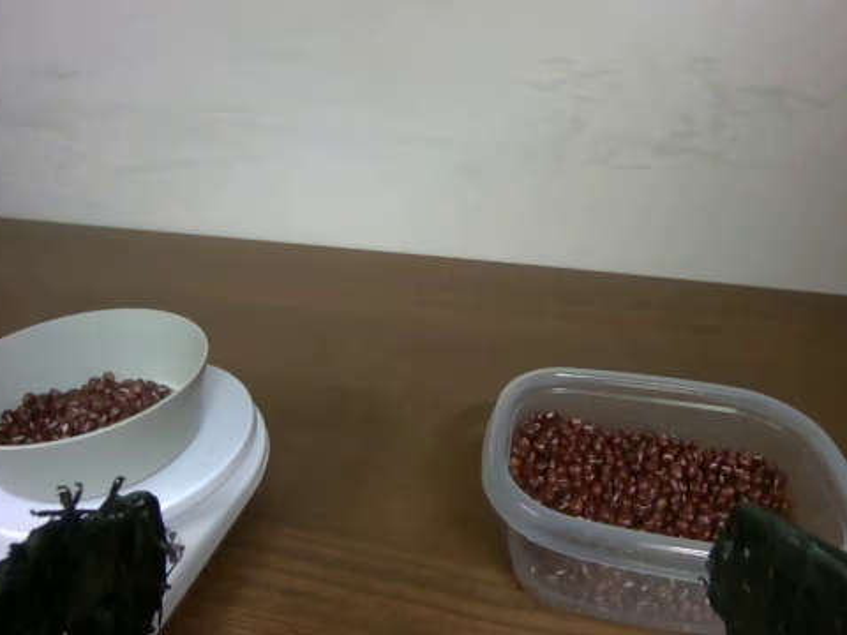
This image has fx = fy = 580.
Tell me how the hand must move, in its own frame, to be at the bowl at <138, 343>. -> left: 18.5cm, down: 8.3cm, forward: 22.8cm
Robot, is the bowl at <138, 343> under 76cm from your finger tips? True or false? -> true
